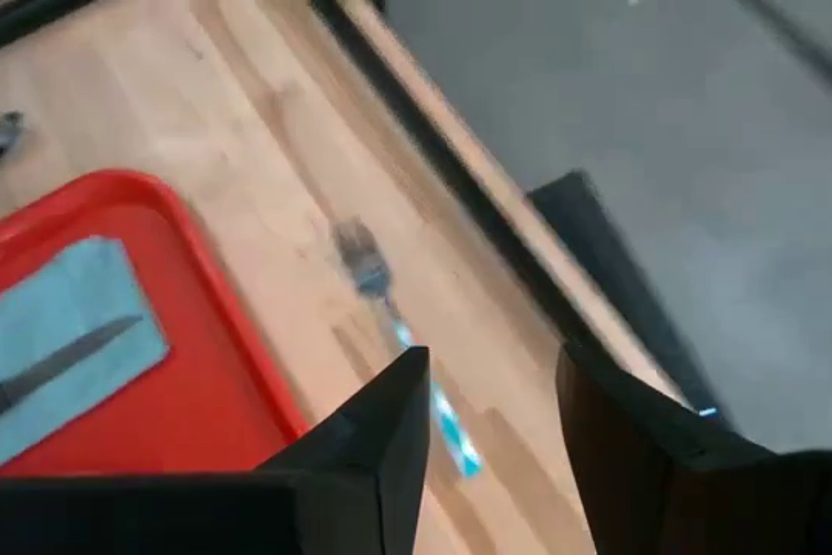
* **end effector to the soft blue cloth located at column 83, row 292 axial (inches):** 10.1
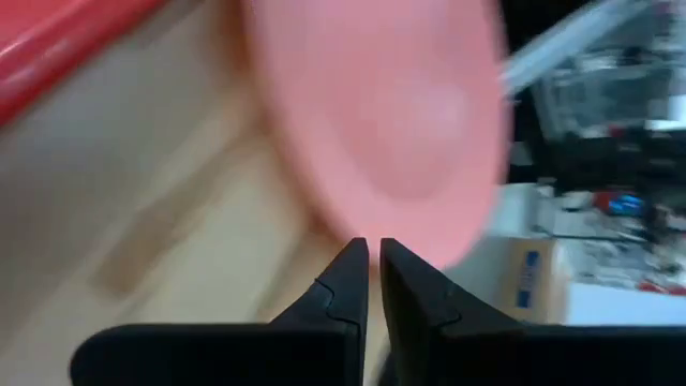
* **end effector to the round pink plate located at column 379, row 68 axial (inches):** 4.3
